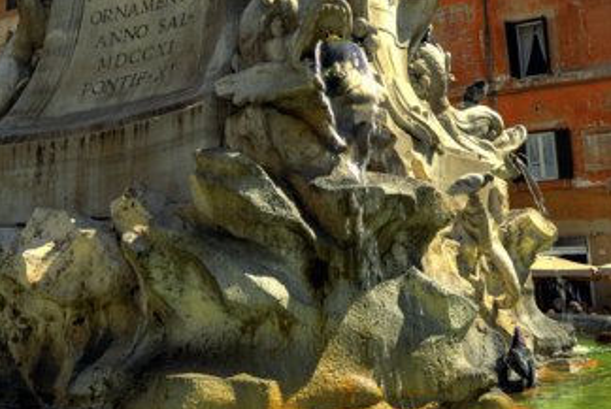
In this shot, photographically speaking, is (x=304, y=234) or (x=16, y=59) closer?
(x=304, y=234)

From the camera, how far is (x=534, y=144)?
23386mm

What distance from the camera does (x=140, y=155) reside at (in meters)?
5.71

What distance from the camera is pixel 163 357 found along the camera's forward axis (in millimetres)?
4736

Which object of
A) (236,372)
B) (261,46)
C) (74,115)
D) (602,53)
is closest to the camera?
(236,372)

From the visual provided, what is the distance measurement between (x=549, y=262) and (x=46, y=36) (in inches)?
507

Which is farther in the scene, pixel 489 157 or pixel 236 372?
pixel 489 157

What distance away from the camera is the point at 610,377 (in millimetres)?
7399

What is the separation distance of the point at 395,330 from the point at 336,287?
431 millimetres

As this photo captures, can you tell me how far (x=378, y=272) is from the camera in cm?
485

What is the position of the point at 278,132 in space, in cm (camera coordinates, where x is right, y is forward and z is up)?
(-18, 510, 47)

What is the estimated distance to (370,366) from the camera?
4.68 m

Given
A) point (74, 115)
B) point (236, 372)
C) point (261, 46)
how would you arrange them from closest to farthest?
point (236, 372), point (261, 46), point (74, 115)

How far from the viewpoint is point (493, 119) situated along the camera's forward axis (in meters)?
8.40

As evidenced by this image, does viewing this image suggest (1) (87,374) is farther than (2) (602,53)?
No

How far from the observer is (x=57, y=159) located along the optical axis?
6.09m

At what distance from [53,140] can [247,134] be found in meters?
1.91

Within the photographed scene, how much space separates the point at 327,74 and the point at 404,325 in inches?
71.0

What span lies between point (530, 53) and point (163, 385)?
21.9 m

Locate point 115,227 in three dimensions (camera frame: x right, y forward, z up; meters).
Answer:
(-1.23, 5.10, -0.14)

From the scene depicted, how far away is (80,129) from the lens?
6073mm

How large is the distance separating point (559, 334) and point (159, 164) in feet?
16.7

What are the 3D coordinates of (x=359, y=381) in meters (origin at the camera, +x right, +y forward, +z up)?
(0.31, 4.60, -1.01)
